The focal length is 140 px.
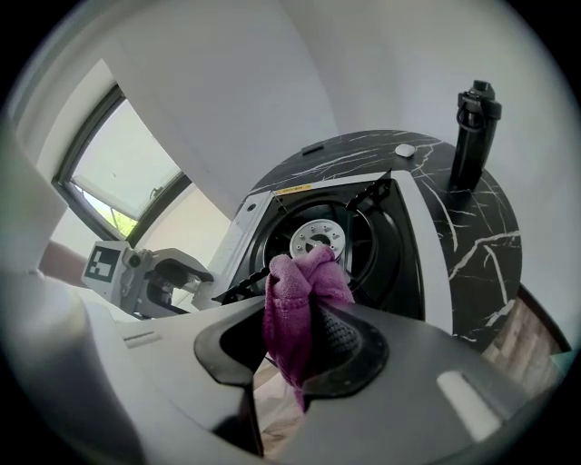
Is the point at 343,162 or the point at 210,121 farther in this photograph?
the point at 210,121

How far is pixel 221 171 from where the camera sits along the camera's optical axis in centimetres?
67.6

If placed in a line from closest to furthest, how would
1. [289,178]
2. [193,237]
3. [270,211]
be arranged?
[270,211] → [289,178] → [193,237]

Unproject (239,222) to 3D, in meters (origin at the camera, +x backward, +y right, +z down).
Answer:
(-0.258, -0.102, -0.013)

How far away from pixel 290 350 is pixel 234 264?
145 millimetres

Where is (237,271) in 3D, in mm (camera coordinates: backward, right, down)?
(-181, -76, 58)

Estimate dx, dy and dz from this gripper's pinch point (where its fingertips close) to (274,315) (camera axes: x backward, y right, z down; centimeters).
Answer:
(2.9, -0.4, 0.1)

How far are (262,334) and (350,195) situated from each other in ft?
0.607

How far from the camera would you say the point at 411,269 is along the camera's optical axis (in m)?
0.097

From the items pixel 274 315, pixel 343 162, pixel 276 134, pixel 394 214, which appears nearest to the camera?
pixel 274 315

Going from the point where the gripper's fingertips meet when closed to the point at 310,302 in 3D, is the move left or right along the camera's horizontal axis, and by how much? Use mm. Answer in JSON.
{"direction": "right", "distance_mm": 20}

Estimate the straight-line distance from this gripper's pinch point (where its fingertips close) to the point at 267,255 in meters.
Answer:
0.075

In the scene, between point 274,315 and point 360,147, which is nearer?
point 274,315

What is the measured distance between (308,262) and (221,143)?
31.18 inches

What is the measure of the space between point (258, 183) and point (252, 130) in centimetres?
37.3

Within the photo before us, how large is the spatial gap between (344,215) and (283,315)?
133mm

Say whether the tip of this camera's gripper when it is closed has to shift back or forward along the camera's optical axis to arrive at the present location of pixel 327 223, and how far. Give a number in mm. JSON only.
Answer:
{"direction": "forward", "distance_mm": 63}

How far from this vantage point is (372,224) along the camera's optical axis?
0.452 ft

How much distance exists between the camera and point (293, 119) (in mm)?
726

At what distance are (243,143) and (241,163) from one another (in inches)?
4.45

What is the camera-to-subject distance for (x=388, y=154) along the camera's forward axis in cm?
33.1

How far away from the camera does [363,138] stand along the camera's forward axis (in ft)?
1.483

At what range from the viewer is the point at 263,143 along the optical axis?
717mm

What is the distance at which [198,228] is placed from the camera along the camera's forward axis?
42.24 inches

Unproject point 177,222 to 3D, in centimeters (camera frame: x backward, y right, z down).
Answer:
(-94.4, -94.4, -6.4)

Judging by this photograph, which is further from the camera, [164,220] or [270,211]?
[164,220]

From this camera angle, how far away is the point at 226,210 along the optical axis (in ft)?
2.623
